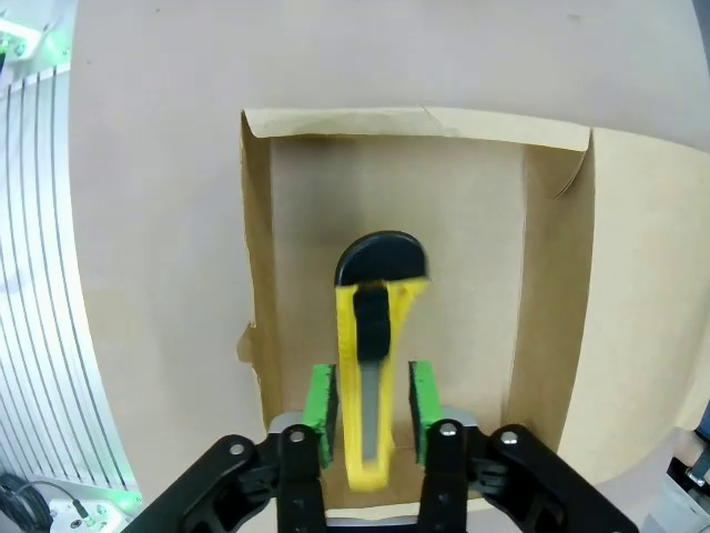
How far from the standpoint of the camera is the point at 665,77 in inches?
10.02

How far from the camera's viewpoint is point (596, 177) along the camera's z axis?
0.19 m

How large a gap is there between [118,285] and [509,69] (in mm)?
337

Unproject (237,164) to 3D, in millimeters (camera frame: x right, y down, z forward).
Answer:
(-81, -76, 259)

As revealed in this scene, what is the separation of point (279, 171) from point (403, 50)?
122 millimetres

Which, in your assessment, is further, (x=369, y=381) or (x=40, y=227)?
(x=40, y=227)

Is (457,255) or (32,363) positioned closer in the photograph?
(457,255)

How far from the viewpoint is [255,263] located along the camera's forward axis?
0.713 feet

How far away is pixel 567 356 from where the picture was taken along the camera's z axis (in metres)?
0.22

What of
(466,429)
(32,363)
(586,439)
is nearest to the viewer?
(466,429)

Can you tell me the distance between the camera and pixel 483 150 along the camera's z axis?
0.865 ft

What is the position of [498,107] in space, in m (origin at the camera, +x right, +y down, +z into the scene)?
(0.103, -0.121, 0.258)

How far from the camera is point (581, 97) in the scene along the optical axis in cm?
25.8

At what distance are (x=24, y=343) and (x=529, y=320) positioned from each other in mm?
605

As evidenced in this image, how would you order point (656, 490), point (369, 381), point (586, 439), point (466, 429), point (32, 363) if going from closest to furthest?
point (466, 429) → point (369, 381) → point (586, 439) → point (656, 490) → point (32, 363)

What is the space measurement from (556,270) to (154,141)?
0.29 m

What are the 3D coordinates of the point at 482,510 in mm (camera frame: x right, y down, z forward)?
(123, 227, 329)

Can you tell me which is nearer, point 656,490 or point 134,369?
point 134,369

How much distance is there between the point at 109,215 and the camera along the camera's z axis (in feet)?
0.85

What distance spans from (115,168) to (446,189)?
243 mm

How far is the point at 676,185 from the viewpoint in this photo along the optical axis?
7.42 inches

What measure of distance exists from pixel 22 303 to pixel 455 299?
21.02 inches

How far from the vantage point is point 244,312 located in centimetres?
27.9
